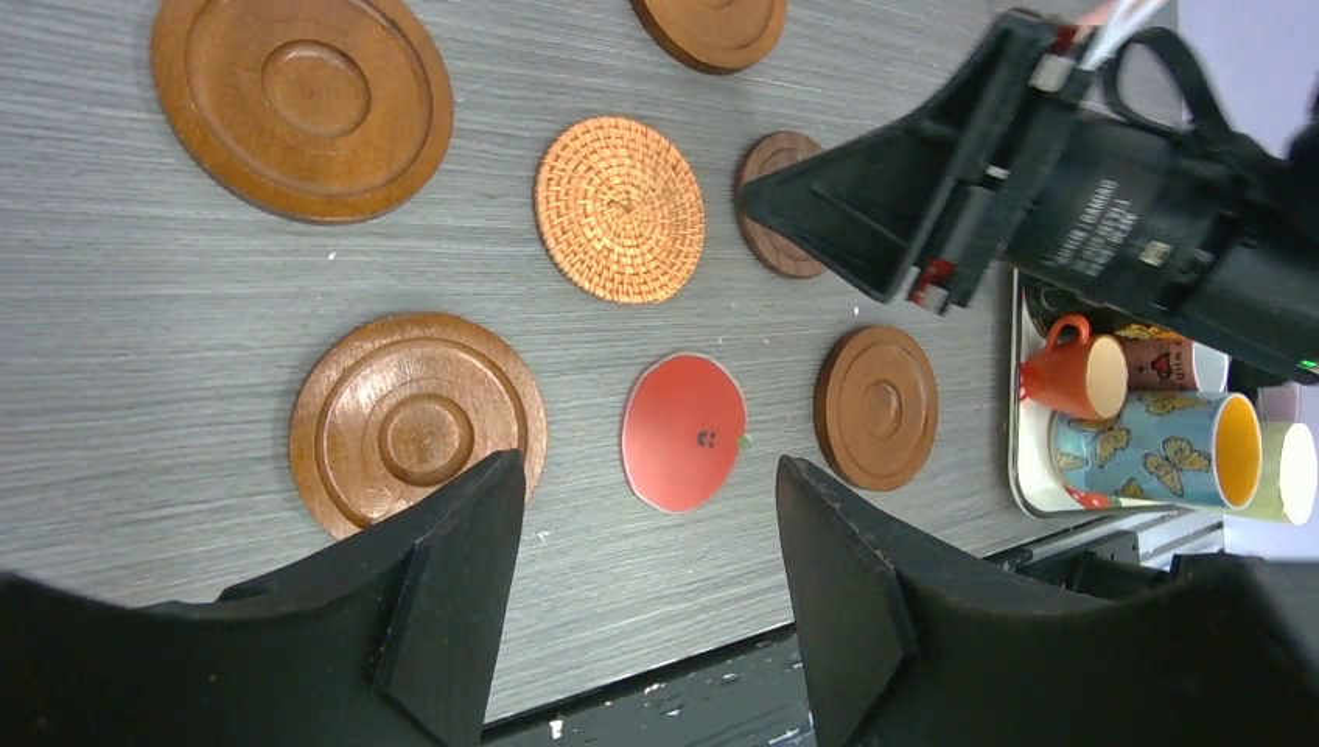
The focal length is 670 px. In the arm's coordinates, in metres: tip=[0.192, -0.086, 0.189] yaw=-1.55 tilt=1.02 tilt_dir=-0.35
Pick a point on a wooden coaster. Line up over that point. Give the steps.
Wooden coaster: pixel (299, 81)
Where the gripper would land: (448, 430)
Offset right in the image ≈ -0.064 m
Offset up in the image ≈ 0.142 m
Image right, in the arm's axes = (cos(yaw), sin(yaw)) = (cos(-1.55), sin(-1.55)) = (0.021, -1.000)
Image up, in the arm's axes = (-sin(yaw), cos(yaw)) = (1.000, 0.021)
Move = offset right · image right + offset up · image up = -0.064 · (0.021, -1.000) + 0.142 · (1.000, 0.021) = (0.141, 0.067) m
Goal = tip + move = (0.192, -0.086) + (0.141, 0.067) = (0.333, -0.019) m
Length of the move = √(0.141² + 0.067²) = 0.156 m
Lined up before moving (within 0.02 m)? 0.156 ≥ 0.02, so no
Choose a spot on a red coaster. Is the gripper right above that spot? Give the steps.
Red coaster: pixel (685, 419)
Where the gripper would land: (448, 430)
Offset right in the image ≈ 0.129 m
Offset up in the image ≈ 0.004 m
Image right, in the arm's axes = (cos(yaw), sin(yaw)) = (cos(-1.55), sin(-1.55)) = (0.021, -1.000)
Image up, in the arm's axes = (-sin(yaw), cos(yaw)) = (1.000, 0.021)
Move = offset right · image right + offset up · image up = 0.129 · (0.021, -1.000) + 0.004 · (1.000, 0.021) = (0.007, -0.129) m
Goal = tip + move = (0.192, -0.086) + (0.007, -0.129) = (0.199, -0.215) m
Length of the move = √(0.007² + (-0.129)²) = 0.129 m
Lined up (within 0.02 m)? 0.129 ≥ 0.02, so no
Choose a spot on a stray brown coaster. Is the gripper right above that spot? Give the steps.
Stray brown coaster: pixel (619, 209)
Where the gripper would land: (448, 430)
Offset right in the image ≈ 0.084 m
Offset up in the image ≈ 0.112 m
Image right, in the arm's axes = (cos(yaw), sin(yaw)) = (cos(-1.55), sin(-1.55)) = (0.021, -1.000)
Image up, in the arm's axes = (-sin(yaw), cos(yaw)) = (1.000, 0.021)
Move = offset right · image right + offset up · image up = 0.084 · (0.021, -1.000) + 0.112 · (1.000, 0.021) = (0.114, -0.082) m
Goal = tip + move = (0.192, -0.086) + (0.114, -0.082) = (0.306, -0.168) m
Length of the move = √(0.114² + (-0.082)²) = 0.140 m
Lined up (within 0.02 m)? 0.140 ≥ 0.02, so no
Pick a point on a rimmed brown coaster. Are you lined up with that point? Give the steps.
Rimmed brown coaster: pixel (781, 148)
Where the gripper would land: (448, 430)
Offset right in the image ≈ 0.192 m
Offset up in the image ≈ 0.166 m
Image right, in the arm's axes = (cos(yaw), sin(yaw)) = (cos(-1.55), sin(-1.55)) = (0.021, -1.000)
Image up, in the arm's axes = (-sin(yaw), cos(yaw)) = (1.000, 0.021)
Move = offset right · image right + offset up · image up = 0.192 · (0.021, -1.000) + 0.166 · (1.000, 0.021) = (0.170, -0.189) m
Goal = tip + move = (0.192, -0.086) + (0.170, -0.189) = (0.362, -0.275) m
Length of the move = √(0.170² + (-0.189)²) = 0.254 m
Lined up (within 0.02 m)? 0.254 ≥ 0.02, so no
